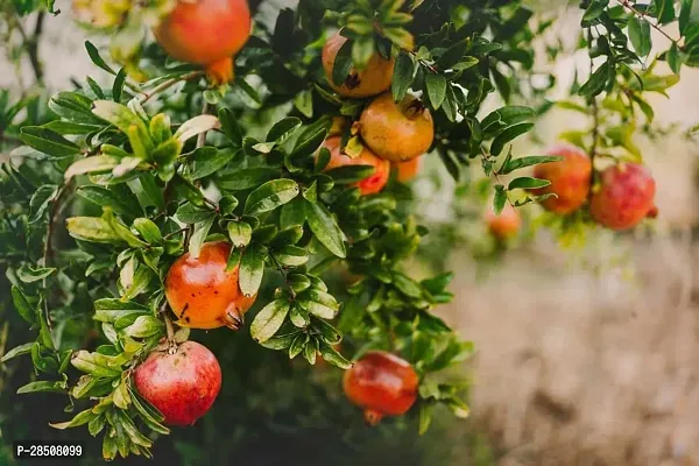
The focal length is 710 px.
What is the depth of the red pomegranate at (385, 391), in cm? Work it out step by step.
Endpoints: (359, 357), (405, 412)
Actual size ≈ 9.0 cm
Size in the image = √((405 - 359)² + (412 - 357)²) = 72 px
Depth = focal length · actual size / size in the image = 710 · 9.0 / 72 = 88.8 cm
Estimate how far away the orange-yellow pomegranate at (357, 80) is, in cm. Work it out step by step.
Endpoints: (321, 52), (390, 86)
Actual size ≈ 7.2 cm
Size in the image = √((390 - 321)² + (86 - 52)²) = 77 px
Depth = focal length · actual size / size in the image = 710 · 7.2 / 77 = 66.4 cm
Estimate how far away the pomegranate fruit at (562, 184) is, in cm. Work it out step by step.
Endpoints: (562, 146), (562, 214)
Actual size ≈ 9.0 cm
Size in the image = 214 - 146 = 68 px
Depth = focal length · actual size / size in the image = 710 · 9.0 / 68 = 94.0 cm
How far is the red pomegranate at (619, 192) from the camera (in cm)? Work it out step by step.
Endpoints: (623, 162), (623, 230)
Actual size ≈ 8.9 cm
Size in the image = 230 - 162 = 68 px
Depth = focal length · actual size / size in the image = 710 · 8.9 / 68 = 92.9 cm
